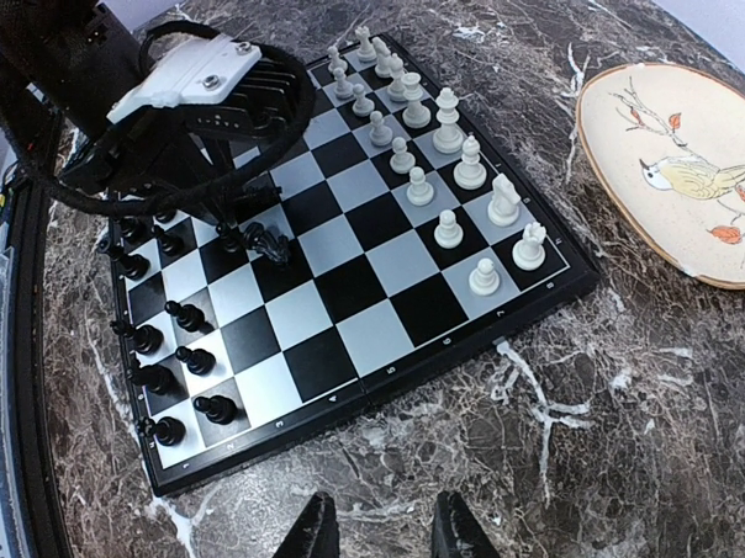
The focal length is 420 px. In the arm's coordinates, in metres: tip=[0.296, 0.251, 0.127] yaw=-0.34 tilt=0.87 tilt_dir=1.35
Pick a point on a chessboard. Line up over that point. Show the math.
Chessboard: pixel (371, 311)
Spot straight below the gripper: (418, 491)
Error right in the picture ≈ -0.022 m
Error up in the picture ≈ 0.094 m
Picture right, in the arm's axes = (cos(yaw), sin(yaw)) = (cos(-0.34), sin(-0.34)) = (0.943, -0.333)
Picture up, in the arm's axes = (-sin(yaw), cos(yaw)) = (0.333, 0.943)
Move = error right * picture right + error up * picture up = -0.022 * (0.943, -0.333) + 0.094 * (0.333, 0.943) = (0.011, 0.096) m
New position = tip + move = (0.296, 0.251) + (0.011, 0.096) = (0.307, 0.347) m
Length of the move = sqrt(0.011^2 + 0.096^2) = 0.097 m
Lined up before the move (within 0.02 m)? 0.097 >= 0.02, so no
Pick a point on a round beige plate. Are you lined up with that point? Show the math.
Round beige plate: pixel (686, 157)
Spot straight below the gripper: (418, 491)
Error right in the picture ≈ 0.201 m
Error up in the picture ≈ 0.195 m
Picture right, in the arm's axes = (cos(yaw), sin(yaw)) = (cos(-0.34), sin(-0.34)) = (0.943, -0.333)
Picture up, in the arm's axes = (-sin(yaw), cos(yaw)) = (0.333, 0.943)
Move = error right * picture right + error up * picture up = 0.201 * (0.943, -0.333) + 0.195 * (0.333, 0.943) = (0.254, 0.117) m
New position = tip + move = (0.296, 0.251) + (0.254, 0.117) = (0.550, 0.368) m
Length of the move = sqrt(0.254^2 + 0.117^2) = 0.280 m
Lined up (within 0.02 m)? 0.280 >= 0.02, so no
